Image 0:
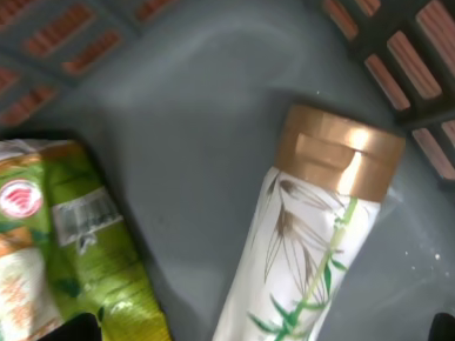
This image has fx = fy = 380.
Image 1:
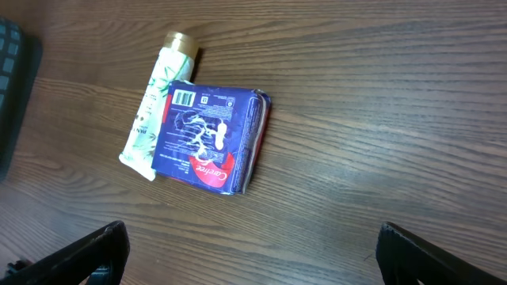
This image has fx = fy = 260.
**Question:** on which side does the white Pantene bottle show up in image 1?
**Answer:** left

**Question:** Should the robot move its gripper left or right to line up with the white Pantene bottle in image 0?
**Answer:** right

